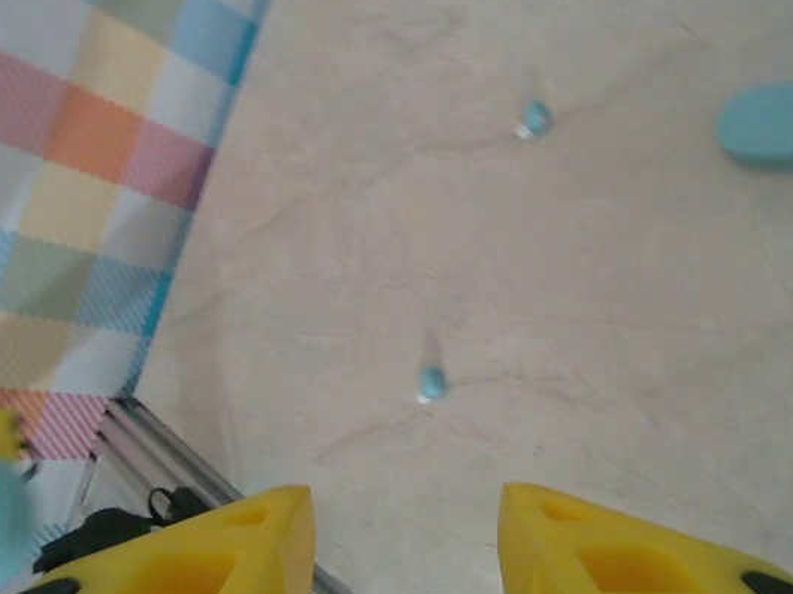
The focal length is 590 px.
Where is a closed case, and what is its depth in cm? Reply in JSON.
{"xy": [783, 126], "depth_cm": 29.9}
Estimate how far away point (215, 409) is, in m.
0.601
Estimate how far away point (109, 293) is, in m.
0.721
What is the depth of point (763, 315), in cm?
30.7
